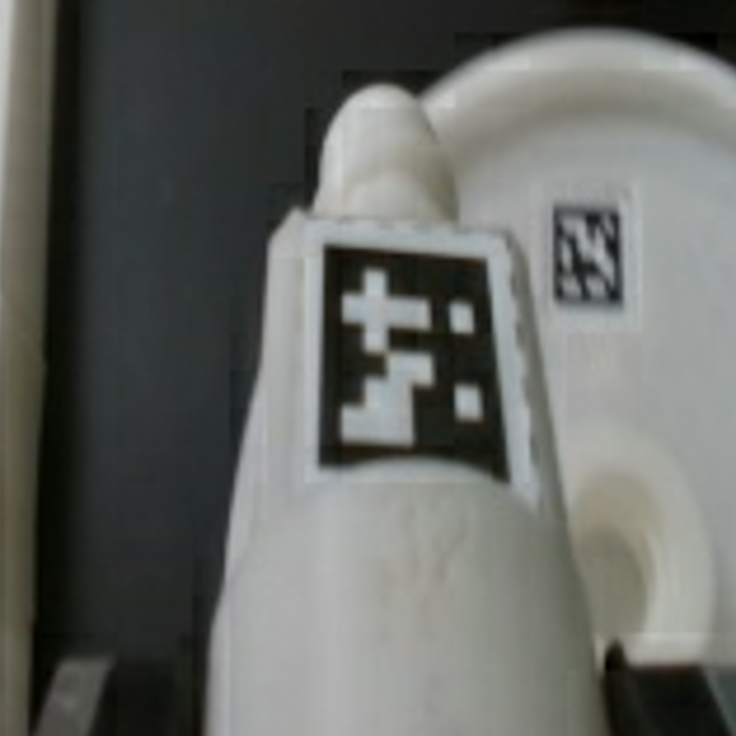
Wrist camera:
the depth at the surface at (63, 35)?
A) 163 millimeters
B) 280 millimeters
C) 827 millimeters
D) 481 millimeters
B)
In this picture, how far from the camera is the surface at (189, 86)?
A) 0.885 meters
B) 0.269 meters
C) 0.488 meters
B)
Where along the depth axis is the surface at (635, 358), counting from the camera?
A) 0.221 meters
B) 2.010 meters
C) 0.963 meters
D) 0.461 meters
A)
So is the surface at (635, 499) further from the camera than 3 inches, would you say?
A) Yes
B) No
A)
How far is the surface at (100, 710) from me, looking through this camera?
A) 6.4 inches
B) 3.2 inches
B)
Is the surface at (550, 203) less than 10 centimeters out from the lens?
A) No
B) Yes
A)
